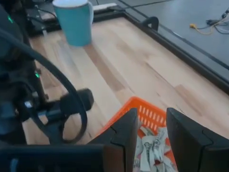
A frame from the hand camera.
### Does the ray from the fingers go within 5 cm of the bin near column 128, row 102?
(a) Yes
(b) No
(b) No

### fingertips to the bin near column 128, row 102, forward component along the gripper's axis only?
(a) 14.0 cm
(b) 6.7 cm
(a) 14.0 cm

